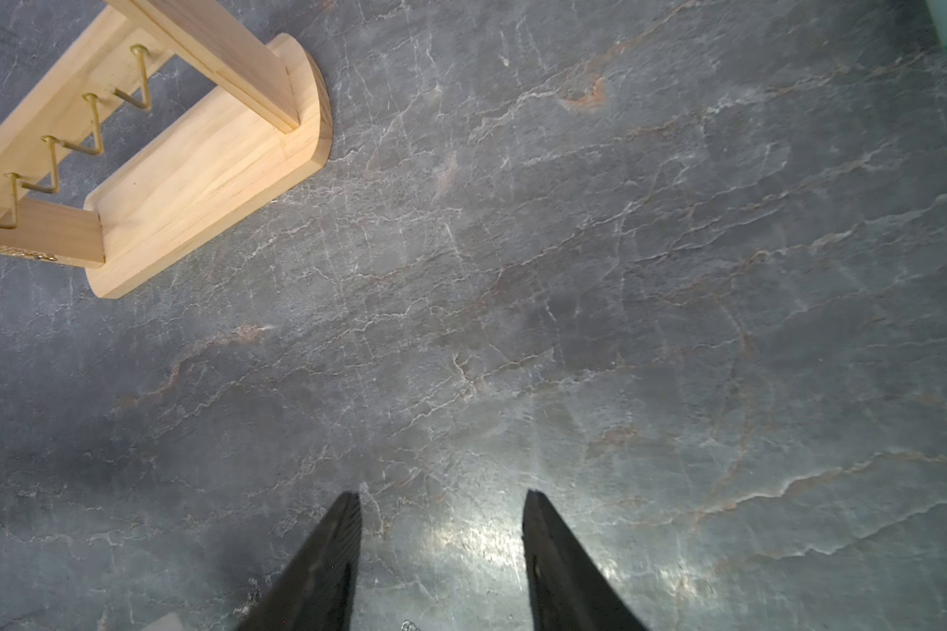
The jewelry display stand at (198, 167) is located 10.8in from the end effector's fingertips.
